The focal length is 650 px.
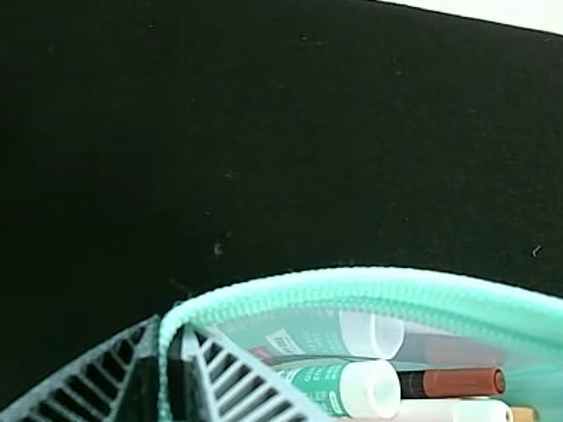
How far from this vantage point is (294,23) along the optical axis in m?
0.29

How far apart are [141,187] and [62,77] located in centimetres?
5.7

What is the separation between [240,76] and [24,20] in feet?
0.30

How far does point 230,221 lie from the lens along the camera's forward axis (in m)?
0.27

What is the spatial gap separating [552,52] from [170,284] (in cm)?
20.2

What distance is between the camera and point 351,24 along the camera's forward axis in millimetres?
295

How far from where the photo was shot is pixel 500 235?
29.3cm

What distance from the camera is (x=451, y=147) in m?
0.29

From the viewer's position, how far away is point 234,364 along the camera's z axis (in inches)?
4.54

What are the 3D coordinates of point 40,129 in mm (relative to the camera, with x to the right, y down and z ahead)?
(-99, -34, 259)

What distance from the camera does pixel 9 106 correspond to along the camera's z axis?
0.846ft

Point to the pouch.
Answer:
(411, 285)

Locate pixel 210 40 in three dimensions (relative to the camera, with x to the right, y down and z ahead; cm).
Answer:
(-3.1, -7.3, 28.1)

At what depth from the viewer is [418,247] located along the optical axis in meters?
0.28

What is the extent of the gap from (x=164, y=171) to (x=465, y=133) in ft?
0.44
